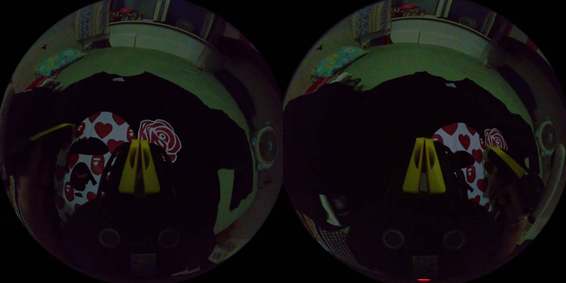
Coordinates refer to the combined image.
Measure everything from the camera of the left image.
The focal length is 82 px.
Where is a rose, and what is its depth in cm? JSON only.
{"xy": [160, 135], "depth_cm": 21.8}
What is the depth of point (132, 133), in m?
0.216
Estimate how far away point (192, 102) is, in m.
0.267
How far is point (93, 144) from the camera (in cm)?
19.5
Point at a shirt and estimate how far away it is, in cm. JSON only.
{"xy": [191, 118], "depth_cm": 24.2}
